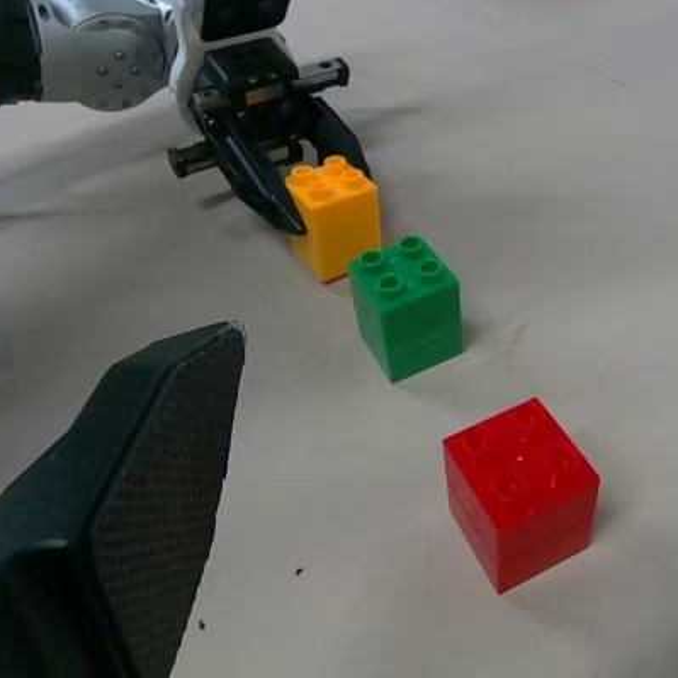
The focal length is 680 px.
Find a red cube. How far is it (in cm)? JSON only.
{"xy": [519, 490], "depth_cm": 16.4}
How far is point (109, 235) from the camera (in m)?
0.329
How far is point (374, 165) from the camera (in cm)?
35.6
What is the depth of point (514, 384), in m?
0.239
